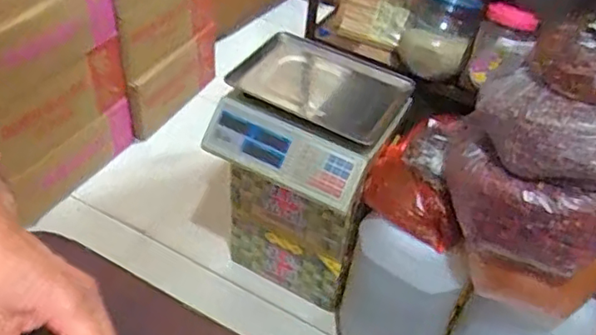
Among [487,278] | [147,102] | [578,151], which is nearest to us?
[578,151]

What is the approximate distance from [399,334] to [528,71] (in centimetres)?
62.8

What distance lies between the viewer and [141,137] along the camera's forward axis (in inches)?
69.45

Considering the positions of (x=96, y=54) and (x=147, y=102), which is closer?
(x=96, y=54)

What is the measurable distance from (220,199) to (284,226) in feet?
1.340

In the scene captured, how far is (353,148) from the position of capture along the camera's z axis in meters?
1.070

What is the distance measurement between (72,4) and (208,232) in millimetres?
669

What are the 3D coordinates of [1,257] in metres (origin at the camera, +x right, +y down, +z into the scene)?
(-0.202, 0.062, 0.394)

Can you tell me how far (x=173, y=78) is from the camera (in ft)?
5.814

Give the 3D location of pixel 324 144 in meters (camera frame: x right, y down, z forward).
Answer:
(0.049, -0.043, 1.082)

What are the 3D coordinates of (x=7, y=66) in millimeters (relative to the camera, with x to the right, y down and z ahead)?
(-651, -226, 1291)

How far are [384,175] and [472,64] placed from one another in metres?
0.278

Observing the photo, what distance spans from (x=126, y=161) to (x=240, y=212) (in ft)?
1.768

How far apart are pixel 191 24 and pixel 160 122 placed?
1.042 ft

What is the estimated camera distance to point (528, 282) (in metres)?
0.970

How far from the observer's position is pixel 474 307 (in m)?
1.163

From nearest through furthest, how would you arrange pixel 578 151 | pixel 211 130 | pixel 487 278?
pixel 578 151 < pixel 487 278 < pixel 211 130

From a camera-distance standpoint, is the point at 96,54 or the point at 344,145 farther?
the point at 96,54

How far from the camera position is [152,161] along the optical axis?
174.7 centimetres

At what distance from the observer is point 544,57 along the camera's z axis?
0.922m

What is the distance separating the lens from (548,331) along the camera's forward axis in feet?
3.476

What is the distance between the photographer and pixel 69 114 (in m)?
1.422

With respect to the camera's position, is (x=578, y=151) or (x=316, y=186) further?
(x=316, y=186)
